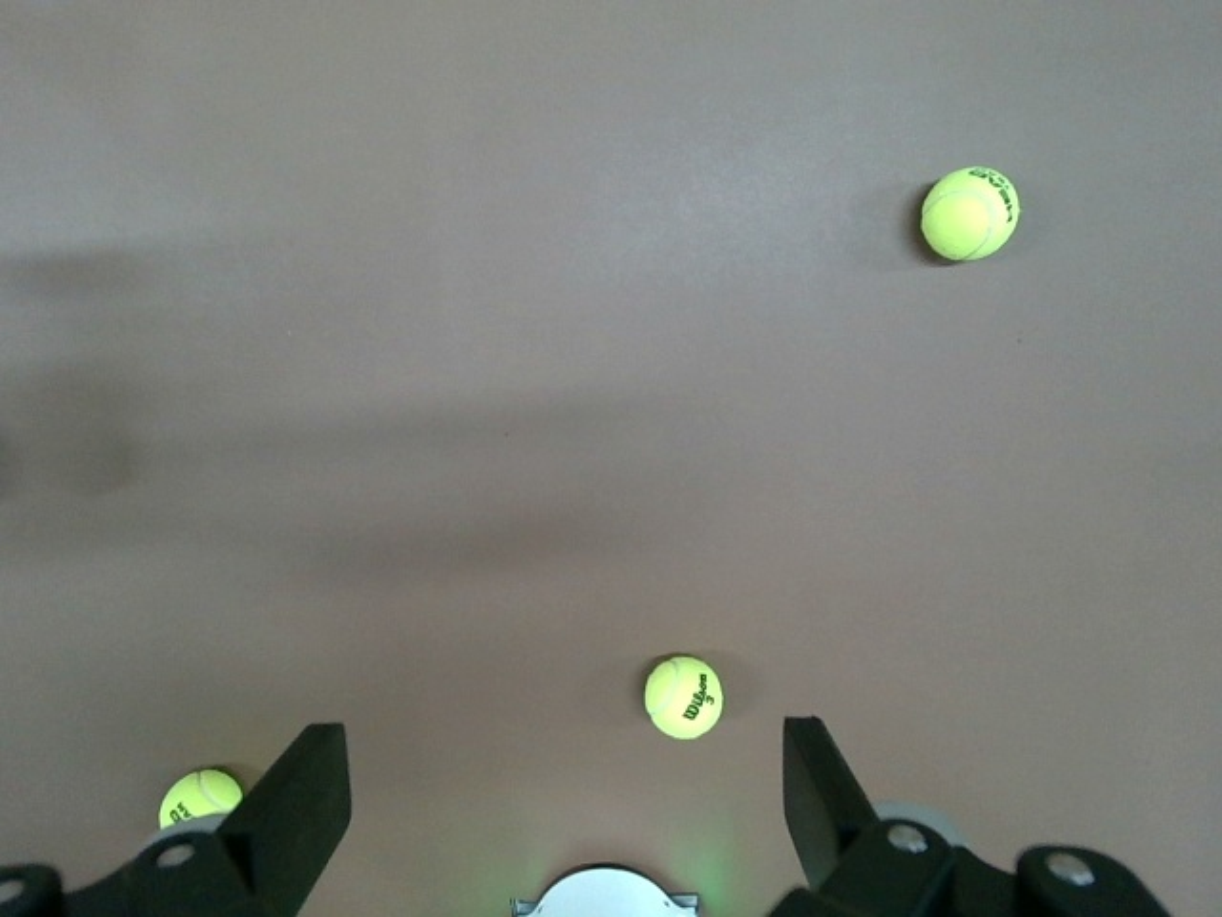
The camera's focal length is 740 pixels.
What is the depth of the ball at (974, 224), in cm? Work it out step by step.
Actual size ≈ 6.2 cm
Endpoints: (950, 175), (989, 252)
Size in the image = √((989 − 950)² + (252 − 175)²) = 86 px
Distance = focal length × actual size / size in the image = 740 × 6.2 / 86 = 53.3 cm
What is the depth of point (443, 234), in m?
0.591
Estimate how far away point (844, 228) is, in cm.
58.3
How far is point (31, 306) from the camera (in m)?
0.612
